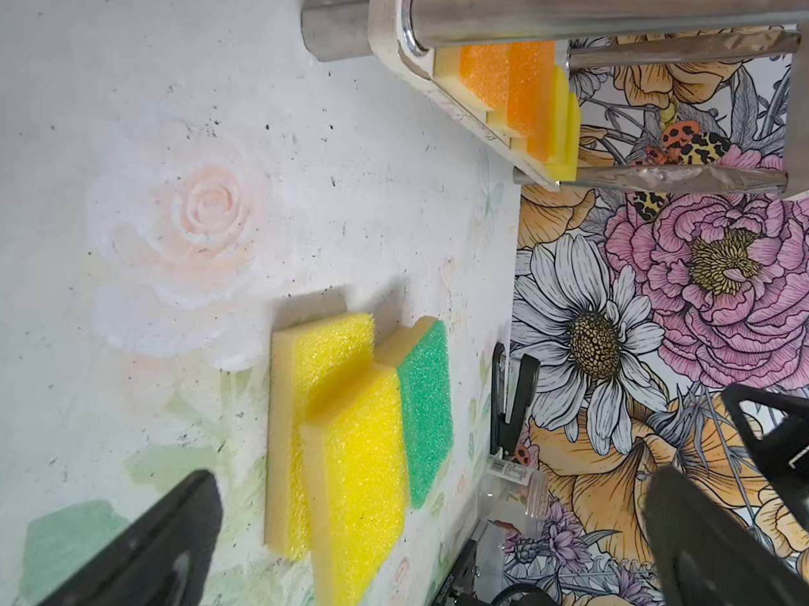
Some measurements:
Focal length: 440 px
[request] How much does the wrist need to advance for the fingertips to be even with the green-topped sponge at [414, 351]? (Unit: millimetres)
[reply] 180 mm ahead.
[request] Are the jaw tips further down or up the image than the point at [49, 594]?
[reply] In the image, the jaw tips appear further up.
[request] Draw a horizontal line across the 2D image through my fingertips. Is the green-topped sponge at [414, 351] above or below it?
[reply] In the 2D image, the green-topped sponge at [414, 351] is above the fingertips.
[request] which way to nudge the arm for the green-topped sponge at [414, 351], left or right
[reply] That's left.
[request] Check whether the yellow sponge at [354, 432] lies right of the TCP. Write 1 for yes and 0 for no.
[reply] 0
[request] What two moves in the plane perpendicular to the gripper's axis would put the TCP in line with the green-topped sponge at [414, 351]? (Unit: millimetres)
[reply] You'd move 17 mm left and 110 mm down.
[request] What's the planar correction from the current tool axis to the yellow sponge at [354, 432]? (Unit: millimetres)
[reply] Go 45 mm left and 99 mm down.
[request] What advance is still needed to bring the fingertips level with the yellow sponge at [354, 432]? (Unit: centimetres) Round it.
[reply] 10 cm forward.
